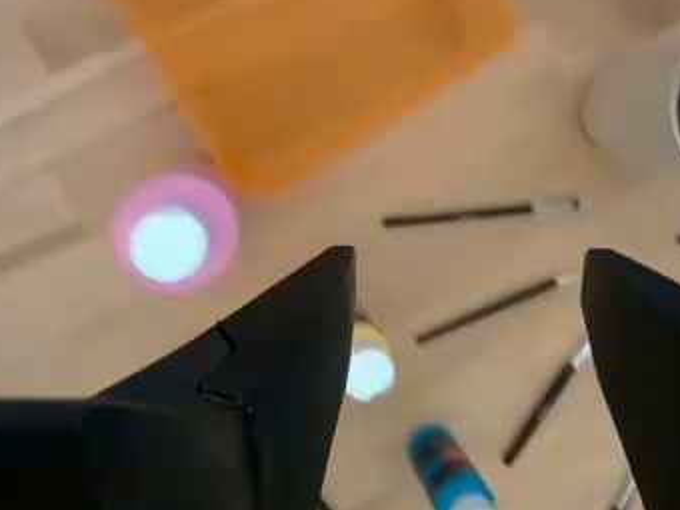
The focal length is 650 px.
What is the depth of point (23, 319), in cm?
37.3
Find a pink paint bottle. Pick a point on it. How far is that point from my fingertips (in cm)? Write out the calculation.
Where the fingertips would meet: pixel (468, 275), depth: about 11.0 cm
Pink paint bottle: pixel (173, 235), depth: about 23.7 cm
Ahead = object depth - fingertip depth = 23.7 - 11.0 = 12.7 cm
Right of the fingertips: about -9.6 cm
Down from the fingertips: about 0.8 cm
Straight-line distance = sqrt(ahead^2 + right^2 + down^2) = sqrt(12.7^2 + (-9.6)^2 + 0.8^2) = 15.9 cm
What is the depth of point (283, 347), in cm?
6.9
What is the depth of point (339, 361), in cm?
9.2
